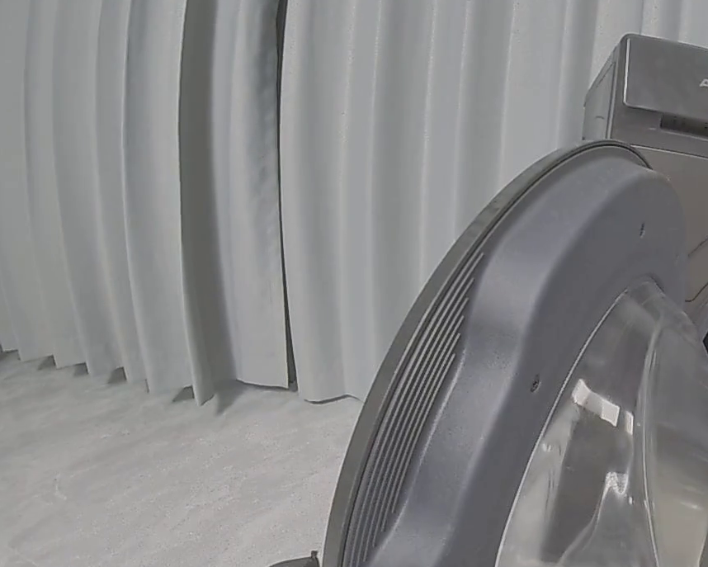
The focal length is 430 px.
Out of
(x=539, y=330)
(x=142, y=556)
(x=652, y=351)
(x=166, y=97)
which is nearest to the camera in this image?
(x=539, y=330)

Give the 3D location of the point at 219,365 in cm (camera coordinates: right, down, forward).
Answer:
(-40.2, 23.0, 129.2)

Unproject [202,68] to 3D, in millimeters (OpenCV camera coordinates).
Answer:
(-394, -522, 1048)

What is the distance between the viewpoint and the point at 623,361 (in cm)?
18.6

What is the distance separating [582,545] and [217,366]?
1235mm

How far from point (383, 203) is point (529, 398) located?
2.982 ft

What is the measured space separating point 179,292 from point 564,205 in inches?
44.37

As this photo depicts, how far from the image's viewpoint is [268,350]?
1.256 metres

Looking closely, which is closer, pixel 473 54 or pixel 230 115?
pixel 473 54

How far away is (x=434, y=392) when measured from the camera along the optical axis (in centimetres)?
15.6

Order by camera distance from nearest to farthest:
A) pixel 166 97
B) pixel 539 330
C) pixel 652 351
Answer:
pixel 539 330
pixel 652 351
pixel 166 97

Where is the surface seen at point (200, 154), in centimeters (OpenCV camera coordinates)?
(-39.5, -32.3, 111.4)

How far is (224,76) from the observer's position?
1052mm

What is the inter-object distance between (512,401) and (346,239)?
3.168 feet

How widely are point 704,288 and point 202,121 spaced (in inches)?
44.62

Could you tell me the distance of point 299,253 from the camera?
44.49 inches

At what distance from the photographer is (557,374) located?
0.168 meters

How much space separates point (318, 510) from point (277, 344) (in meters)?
0.510

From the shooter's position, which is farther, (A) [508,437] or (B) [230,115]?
(B) [230,115]

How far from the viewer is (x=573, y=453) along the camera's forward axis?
0.173 m

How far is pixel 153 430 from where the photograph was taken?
3.911 feet

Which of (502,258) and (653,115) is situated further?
(653,115)

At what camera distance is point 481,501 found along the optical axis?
0.495ft
